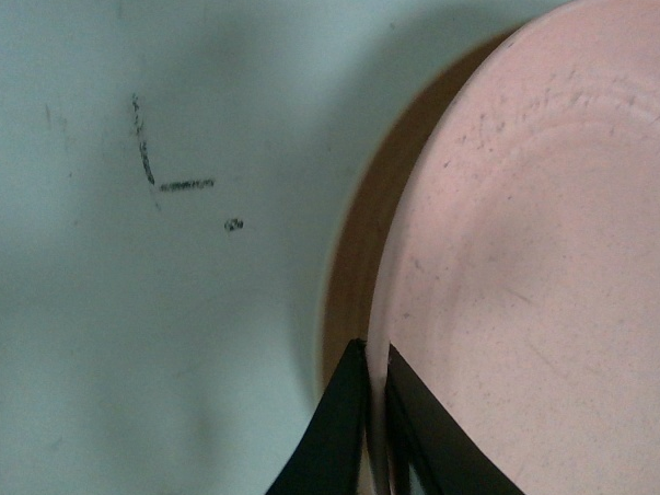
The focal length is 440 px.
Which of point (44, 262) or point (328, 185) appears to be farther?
point (328, 185)

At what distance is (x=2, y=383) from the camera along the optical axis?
0.114 metres

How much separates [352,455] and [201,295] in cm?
7.7

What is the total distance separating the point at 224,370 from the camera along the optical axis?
0.130 metres

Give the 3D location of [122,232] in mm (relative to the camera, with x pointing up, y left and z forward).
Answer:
(4, 60, 124)

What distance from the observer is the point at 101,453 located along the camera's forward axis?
0.119 metres

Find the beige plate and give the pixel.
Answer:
(356, 246)

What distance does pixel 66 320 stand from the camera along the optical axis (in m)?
0.119

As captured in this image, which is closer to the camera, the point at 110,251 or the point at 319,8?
the point at 110,251

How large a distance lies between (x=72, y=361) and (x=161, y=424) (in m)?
0.030

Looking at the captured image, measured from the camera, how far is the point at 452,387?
126 millimetres

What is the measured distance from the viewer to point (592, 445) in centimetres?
14.4

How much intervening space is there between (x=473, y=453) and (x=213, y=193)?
0.099 meters

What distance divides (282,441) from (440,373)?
53 millimetres

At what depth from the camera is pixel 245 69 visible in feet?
0.446

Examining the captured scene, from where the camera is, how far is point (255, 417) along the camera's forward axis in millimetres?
131

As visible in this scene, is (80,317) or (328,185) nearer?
(80,317)

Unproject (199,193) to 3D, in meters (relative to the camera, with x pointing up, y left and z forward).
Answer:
(0.016, 0.039, 0.130)
